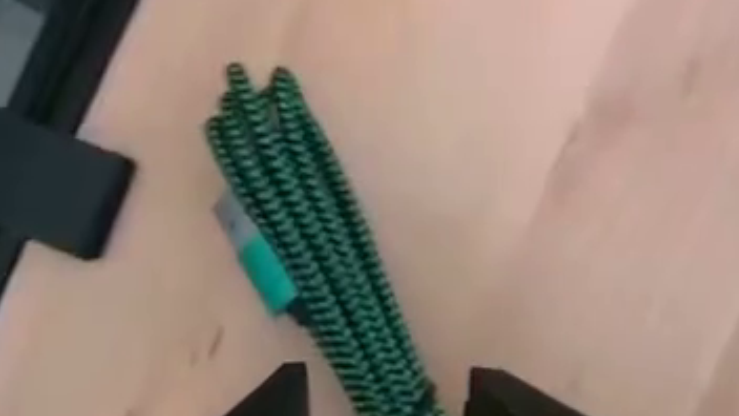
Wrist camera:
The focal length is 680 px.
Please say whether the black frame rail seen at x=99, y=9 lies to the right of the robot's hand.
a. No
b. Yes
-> a
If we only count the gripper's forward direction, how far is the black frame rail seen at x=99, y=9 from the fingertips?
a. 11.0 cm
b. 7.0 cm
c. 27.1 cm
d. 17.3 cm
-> b
